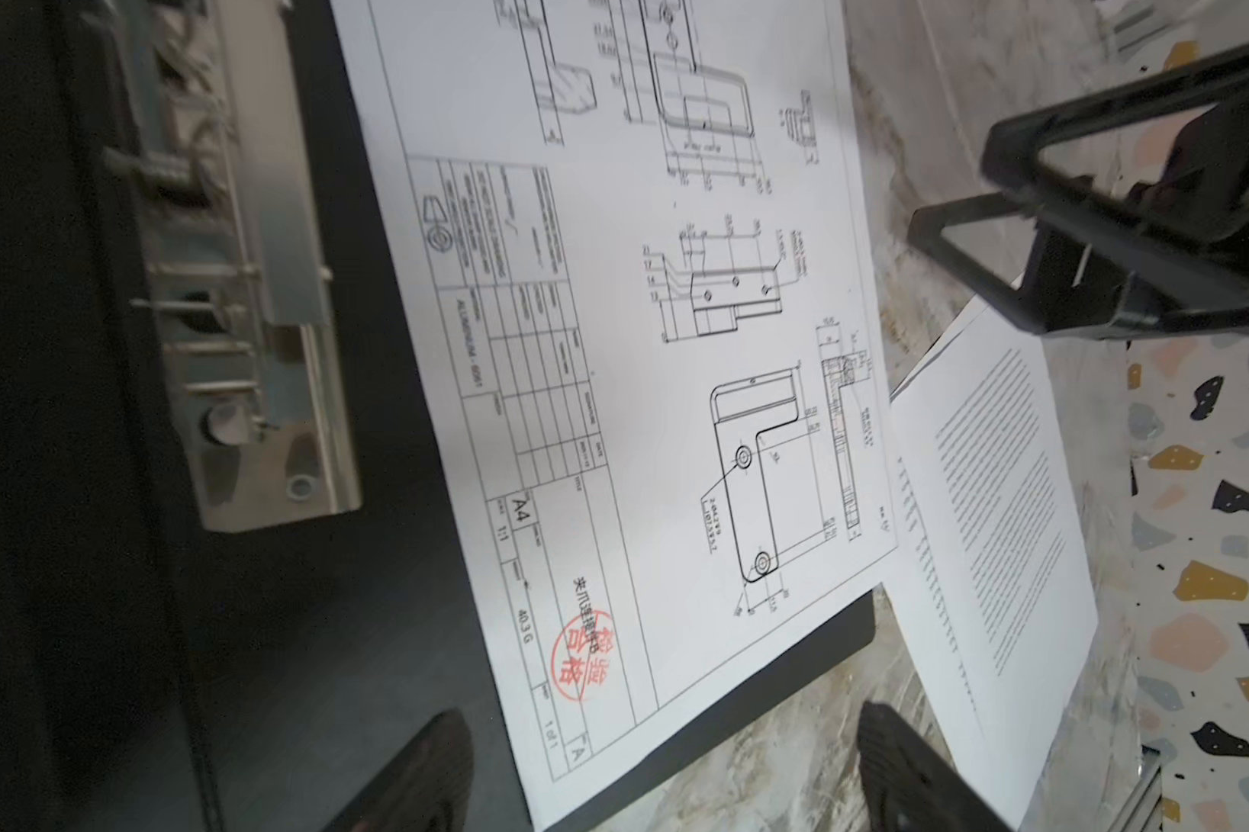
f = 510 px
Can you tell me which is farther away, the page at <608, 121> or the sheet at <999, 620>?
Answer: the sheet
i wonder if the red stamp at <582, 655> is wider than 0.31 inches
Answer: yes
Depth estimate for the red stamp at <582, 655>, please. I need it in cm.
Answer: 15.1 centimetres
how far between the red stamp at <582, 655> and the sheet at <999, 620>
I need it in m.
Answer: 0.299 metres
